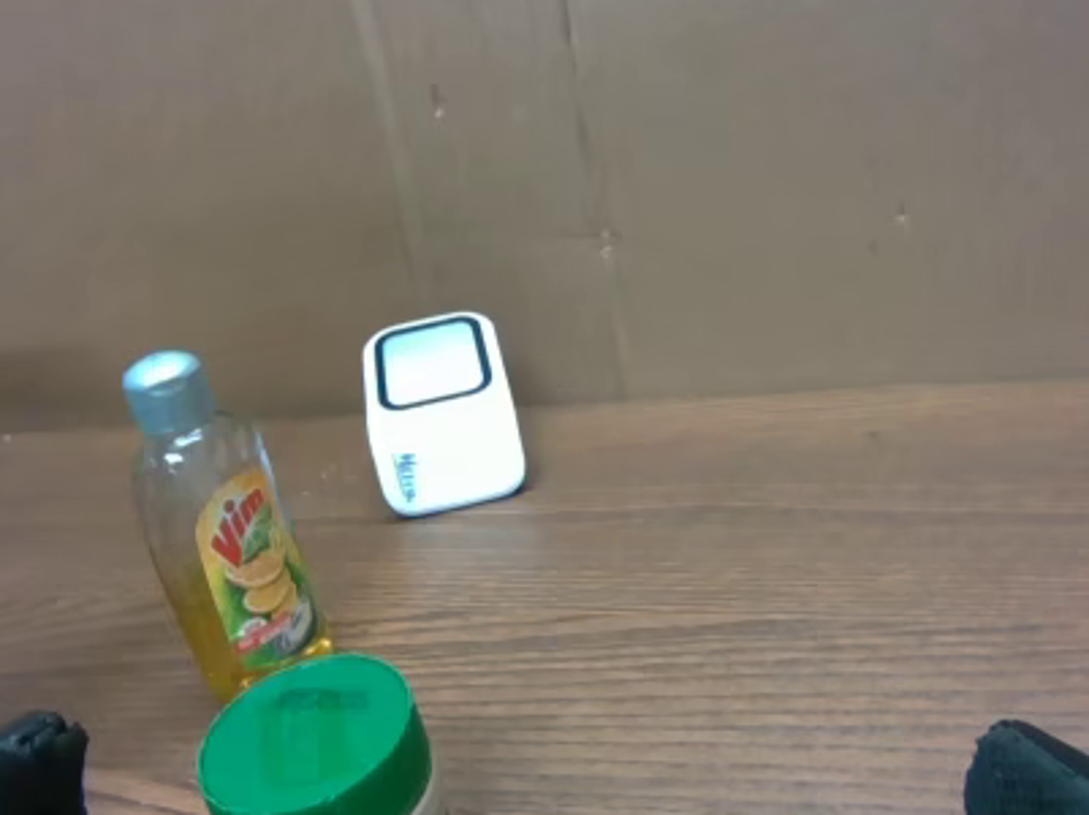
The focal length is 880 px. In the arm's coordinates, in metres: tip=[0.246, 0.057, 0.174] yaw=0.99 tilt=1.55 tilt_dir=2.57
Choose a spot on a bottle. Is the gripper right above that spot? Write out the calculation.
Bottle: pixel (226, 560)
Where the gripper would land: below the image
Gap right in the image: about -0.160 m
Gap up in the image: about 0.241 m
Image right, in the arm's axes = (cos(yaw), sin(yaw)) = (cos(0.99), sin(0.99)) = (0.549, 0.836)
Image up, in the arm's axes = (-sin(yaw), cos(yaw)) = (-0.836, 0.549)
Move = gap right * image right + gap up * image up = -0.160 * (0.549, 0.836) + 0.241 * (-0.836, 0.549) = (-0.289, -0.001) m
Goal = tip + move = (0.246, 0.057) + (-0.289, -0.001) = (-0.043, 0.056) m
Length of the move = sqrt((-0.289)^2 + (-0.001)^2) = 0.289 m
Lined up (within 0.02 m)? 0.289 >= 0.02, so no
